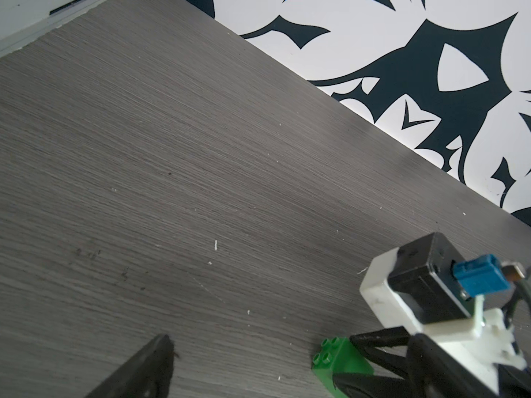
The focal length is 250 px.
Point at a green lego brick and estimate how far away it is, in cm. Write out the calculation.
Location: (339, 358)
Edges: (324, 385), (360, 354)
Span in the image = √((360 − 324)² + (385 − 354)²) = 48 px
Actual span ≈ 4.2 cm
Depth = focal length × actual span / span in the image = 250 × 4.2 / 48 = 21.9 cm
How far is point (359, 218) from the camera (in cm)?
36.6
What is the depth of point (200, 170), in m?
0.28
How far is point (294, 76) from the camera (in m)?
0.48
